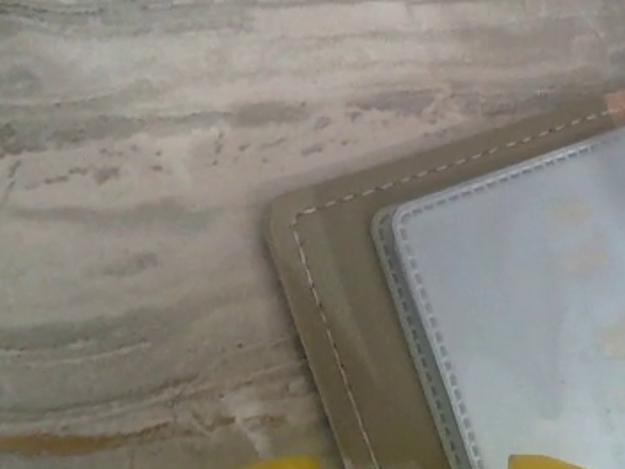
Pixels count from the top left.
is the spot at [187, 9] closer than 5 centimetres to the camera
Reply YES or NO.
NO
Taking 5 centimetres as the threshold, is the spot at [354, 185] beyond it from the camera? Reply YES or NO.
YES
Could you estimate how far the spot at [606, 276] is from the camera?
By my estimate, the spot at [606, 276] is 11.1 centimetres from the camera.
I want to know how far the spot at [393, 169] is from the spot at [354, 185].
The Euclidean distance from the spot at [393, 169] to the spot at [354, 185] measures 0.7 centimetres.
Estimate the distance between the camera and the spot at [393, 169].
The distance between the lens and the spot at [393, 169] is 10.4 centimetres.
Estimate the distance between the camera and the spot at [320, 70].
By my estimate, the spot at [320, 70] is 10.3 centimetres from the camera.
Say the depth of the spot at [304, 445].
In this image, the depth of the spot at [304, 445] is roughly 9.9 centimetres.
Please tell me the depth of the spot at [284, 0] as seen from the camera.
By my estimate, the spot at [284, 0] is 10.2 centimetres from the camera.
